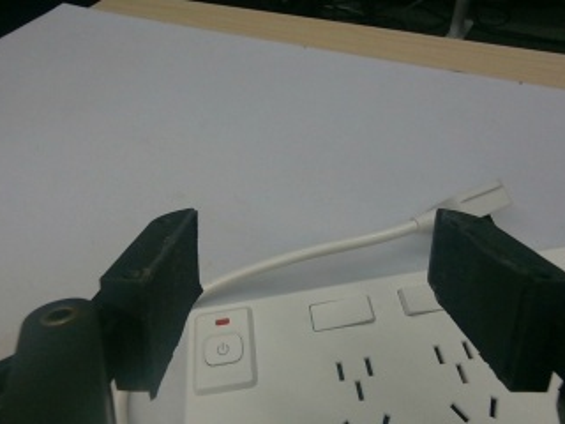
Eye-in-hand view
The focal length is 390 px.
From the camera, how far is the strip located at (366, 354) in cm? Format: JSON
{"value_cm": 17.2}
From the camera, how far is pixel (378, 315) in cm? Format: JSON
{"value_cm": 18.2}
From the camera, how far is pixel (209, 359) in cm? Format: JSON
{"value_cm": 17.7}
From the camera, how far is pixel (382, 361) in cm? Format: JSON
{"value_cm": 17.0}
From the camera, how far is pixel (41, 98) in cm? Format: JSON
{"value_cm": 39.9}
